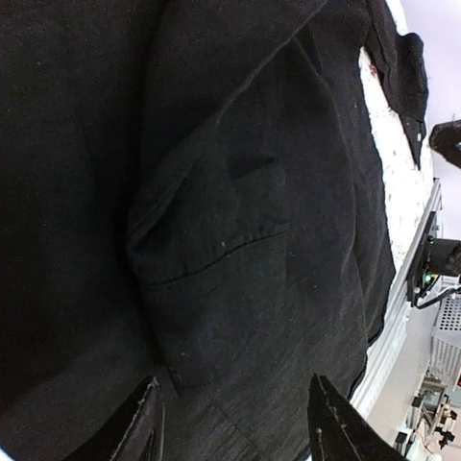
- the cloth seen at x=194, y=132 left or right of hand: left
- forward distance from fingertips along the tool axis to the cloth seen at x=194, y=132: 0.05 metres
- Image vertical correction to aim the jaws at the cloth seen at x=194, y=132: up
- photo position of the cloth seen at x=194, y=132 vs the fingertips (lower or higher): higher
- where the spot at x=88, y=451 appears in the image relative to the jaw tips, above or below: below
